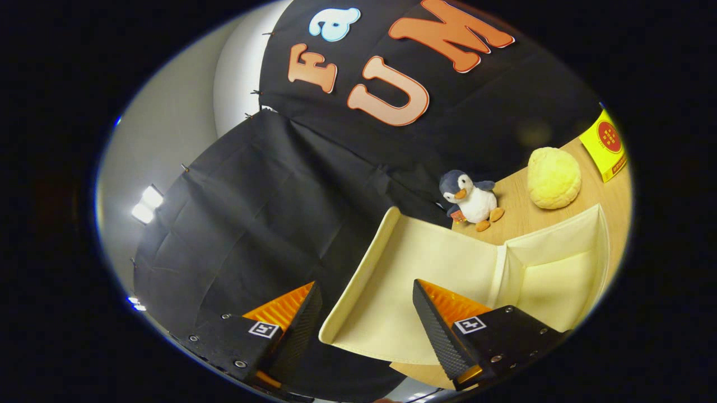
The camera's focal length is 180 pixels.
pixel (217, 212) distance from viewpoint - 60.6 cm.
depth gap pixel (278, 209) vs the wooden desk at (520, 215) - 34.2 cm.
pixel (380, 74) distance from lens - 49.4 cm.
